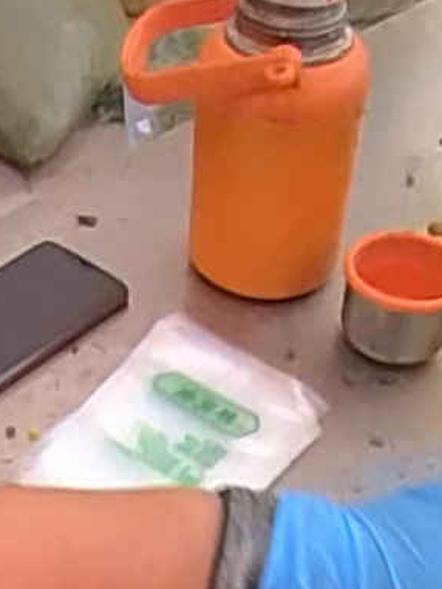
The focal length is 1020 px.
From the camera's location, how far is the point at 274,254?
64.2cm

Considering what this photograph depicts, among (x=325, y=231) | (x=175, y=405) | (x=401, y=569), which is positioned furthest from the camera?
(x=325, y=231)

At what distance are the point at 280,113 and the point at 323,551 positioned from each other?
310mm

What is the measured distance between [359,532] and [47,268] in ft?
1.287

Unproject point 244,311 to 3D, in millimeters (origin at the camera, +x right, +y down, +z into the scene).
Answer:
(15, 12, 668)

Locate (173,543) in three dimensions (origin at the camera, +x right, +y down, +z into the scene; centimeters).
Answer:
(-1.4, 7.6, 30.8)

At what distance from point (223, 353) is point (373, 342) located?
0.288 feet

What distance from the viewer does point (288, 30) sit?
0.564m

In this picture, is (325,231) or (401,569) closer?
(401,569)

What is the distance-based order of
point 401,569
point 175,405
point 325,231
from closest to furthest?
point 401,569 < point 175,405 < point 325,231

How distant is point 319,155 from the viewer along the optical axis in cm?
59.0

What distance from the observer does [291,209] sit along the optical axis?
618 millimetres

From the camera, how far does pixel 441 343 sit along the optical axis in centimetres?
62.4

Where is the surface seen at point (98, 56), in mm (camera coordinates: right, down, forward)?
(-201, -383, 1691)

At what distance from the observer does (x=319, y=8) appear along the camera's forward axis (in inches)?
21.85

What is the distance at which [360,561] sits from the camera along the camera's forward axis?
1.014 feet

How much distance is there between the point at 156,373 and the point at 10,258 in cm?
15.0

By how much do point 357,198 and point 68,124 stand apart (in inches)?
41.30

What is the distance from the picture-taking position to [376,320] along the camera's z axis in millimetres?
596

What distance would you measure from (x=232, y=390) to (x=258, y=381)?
19 mm

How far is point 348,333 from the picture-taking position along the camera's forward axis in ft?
2.003
